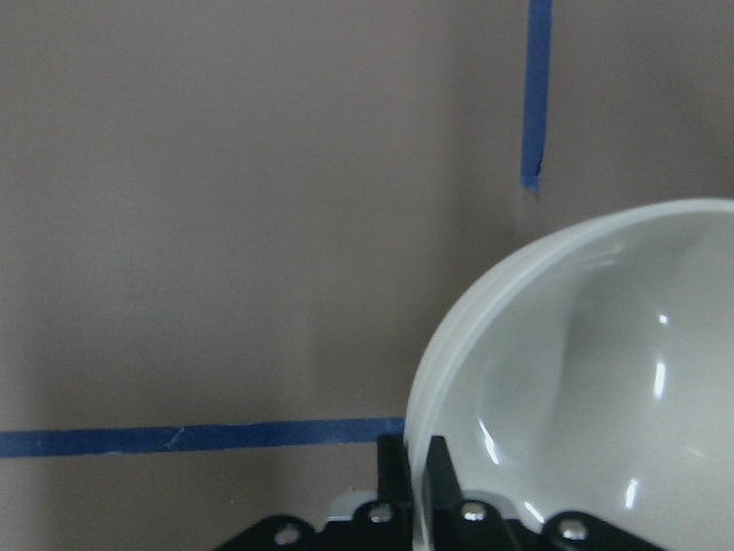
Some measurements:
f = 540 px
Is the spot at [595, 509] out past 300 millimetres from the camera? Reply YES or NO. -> NO
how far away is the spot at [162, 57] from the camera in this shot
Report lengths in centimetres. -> 17.2
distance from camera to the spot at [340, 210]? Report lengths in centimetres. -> 18.6
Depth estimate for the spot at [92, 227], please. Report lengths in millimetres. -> 176
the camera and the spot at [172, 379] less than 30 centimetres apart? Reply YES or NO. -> YES
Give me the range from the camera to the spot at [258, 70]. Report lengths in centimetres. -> 17.7
